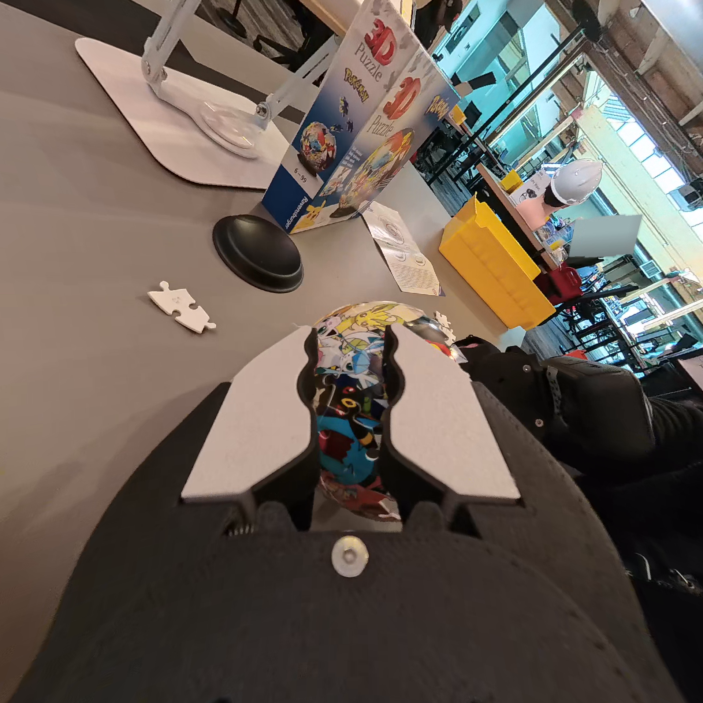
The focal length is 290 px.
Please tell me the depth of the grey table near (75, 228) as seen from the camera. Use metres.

0.189

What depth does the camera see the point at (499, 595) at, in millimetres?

45

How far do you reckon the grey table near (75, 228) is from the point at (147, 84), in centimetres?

21.8

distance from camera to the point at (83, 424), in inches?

5.8

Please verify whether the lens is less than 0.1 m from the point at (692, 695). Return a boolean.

False

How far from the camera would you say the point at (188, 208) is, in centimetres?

25.7

